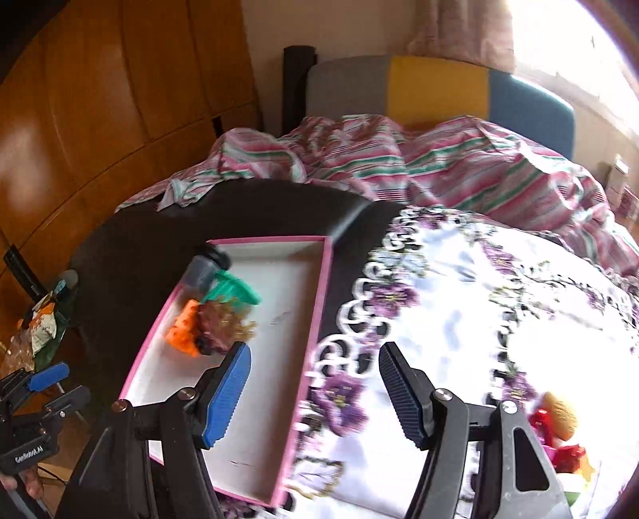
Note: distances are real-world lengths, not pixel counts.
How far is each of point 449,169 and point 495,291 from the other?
0.406m

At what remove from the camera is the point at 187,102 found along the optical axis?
2.759 ft

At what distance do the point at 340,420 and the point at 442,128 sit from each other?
2.482ft

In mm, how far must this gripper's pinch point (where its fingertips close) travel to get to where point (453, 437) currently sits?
88

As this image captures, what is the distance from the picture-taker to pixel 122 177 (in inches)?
29.04

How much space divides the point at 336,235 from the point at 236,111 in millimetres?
1247

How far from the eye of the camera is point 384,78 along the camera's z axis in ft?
2.161

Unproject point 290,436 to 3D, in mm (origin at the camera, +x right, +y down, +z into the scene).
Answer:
(-18, 116, 153)

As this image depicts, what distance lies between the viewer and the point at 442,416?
61 mm

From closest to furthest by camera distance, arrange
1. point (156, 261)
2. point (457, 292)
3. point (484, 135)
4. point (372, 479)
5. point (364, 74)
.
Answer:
point (372, 479), point (457, 292), point (156, 261), point (484, 135), point (364, 74)

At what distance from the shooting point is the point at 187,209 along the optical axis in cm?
53.5

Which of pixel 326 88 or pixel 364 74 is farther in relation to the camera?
pixel 326 88

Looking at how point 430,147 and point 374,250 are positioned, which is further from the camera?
point 430,147

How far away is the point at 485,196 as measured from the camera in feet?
1.466

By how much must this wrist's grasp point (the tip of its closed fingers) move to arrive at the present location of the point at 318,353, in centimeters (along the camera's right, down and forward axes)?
(0.3, 3.8, 10.5)

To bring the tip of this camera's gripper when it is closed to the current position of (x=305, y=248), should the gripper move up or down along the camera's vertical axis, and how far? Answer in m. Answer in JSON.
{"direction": "up", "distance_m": 0.078}

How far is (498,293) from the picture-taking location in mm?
257

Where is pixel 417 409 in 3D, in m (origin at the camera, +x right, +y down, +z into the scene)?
(0.033, 0.042, 0.065)

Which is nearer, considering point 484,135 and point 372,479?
point 372,479

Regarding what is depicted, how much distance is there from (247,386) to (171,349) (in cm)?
11.5

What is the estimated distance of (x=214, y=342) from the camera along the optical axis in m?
0.205

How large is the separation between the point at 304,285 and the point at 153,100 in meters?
1.138

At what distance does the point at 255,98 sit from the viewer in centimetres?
118.2

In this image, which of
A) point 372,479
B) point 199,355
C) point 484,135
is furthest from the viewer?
point 484,135

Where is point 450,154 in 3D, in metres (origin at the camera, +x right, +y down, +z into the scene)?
(0.365, -0.333, 0.522)

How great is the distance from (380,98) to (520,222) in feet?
2.229

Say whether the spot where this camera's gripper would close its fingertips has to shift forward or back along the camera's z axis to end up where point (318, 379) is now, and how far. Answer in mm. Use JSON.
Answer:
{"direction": "forward", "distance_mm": 86}
